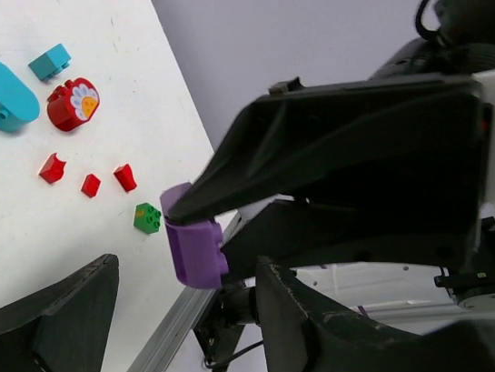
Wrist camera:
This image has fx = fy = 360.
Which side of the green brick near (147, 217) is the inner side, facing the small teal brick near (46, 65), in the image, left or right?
Left
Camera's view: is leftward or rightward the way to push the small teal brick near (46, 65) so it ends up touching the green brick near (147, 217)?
Rightward
